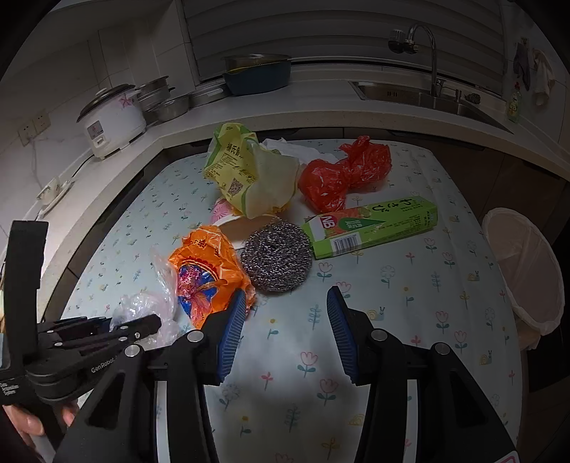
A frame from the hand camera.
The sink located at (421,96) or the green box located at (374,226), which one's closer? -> The green box
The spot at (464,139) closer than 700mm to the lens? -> Yes
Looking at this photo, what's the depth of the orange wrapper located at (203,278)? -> About 214mm
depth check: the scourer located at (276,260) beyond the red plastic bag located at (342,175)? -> No
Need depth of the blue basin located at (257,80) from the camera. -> About 630mm
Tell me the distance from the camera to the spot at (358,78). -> About 747mm
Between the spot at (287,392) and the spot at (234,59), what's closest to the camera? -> The spot at (287,392)
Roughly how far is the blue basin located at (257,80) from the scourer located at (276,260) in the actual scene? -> About 727mm
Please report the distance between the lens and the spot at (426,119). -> About 373mm
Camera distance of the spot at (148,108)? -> About 671mm
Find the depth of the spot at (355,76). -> About 742mm
